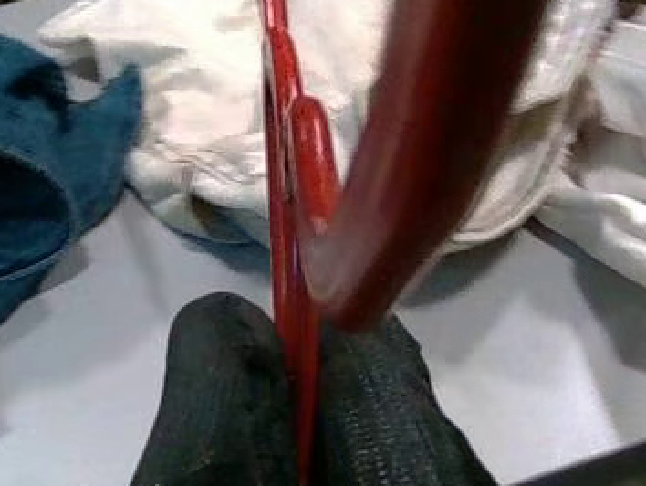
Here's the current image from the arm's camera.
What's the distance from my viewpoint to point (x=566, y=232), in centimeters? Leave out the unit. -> 27.4
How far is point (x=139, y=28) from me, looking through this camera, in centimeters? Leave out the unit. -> 49.3
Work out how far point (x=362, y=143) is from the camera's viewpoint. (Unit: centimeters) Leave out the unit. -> 5.5
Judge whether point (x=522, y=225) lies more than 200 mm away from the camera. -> Yes.
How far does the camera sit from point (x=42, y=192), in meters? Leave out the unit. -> 0.296
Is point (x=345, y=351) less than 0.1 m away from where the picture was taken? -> Yes.
